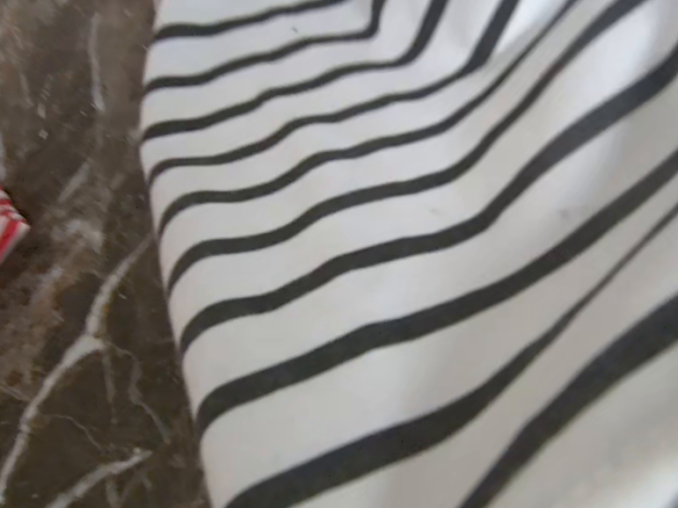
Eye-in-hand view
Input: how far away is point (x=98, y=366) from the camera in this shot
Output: approximately 0.231m
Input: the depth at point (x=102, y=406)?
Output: approximately 0.229m
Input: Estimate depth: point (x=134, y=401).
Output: approximately 0.226m
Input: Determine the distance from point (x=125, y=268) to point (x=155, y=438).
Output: approximately 0.062m
